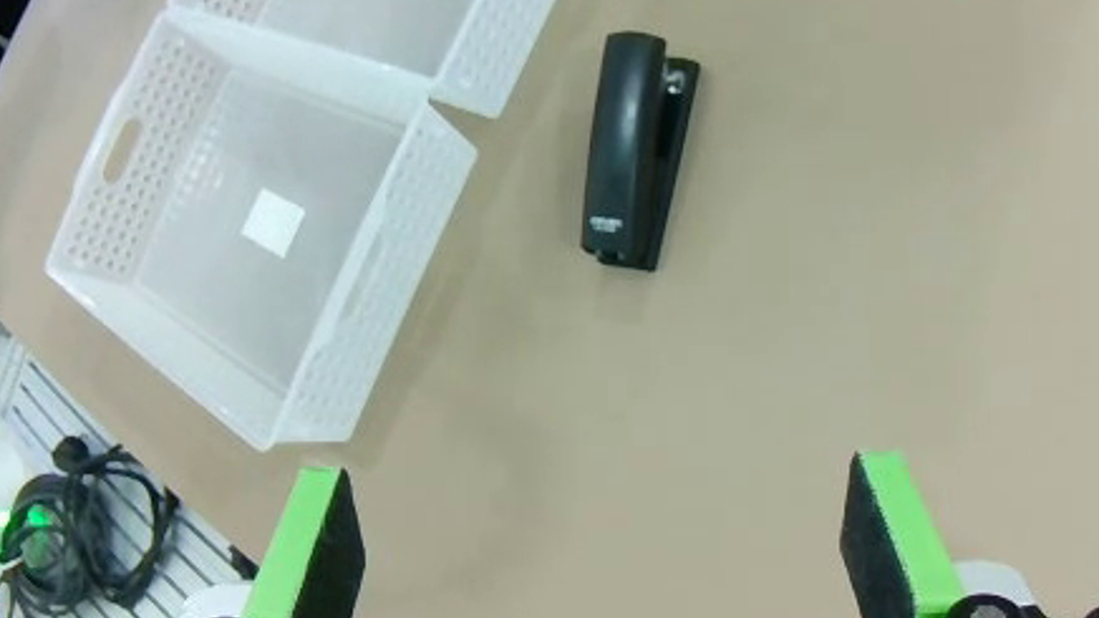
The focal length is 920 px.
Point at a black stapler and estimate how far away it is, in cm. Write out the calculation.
Position in the image: (646, 89)
Opposite edges: (611, 262), (656, 40)
Apparent size = sqrt((656 - 611)**2 + (262 - 40)**2) = 227 px
Actual size ~ 11.3 cm
Distance = focal length * actual size / apparent size = 920 * 11.3 / 227 = 45.8 cm
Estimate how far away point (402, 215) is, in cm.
49.6
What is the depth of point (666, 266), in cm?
47.2
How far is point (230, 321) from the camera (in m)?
0.597
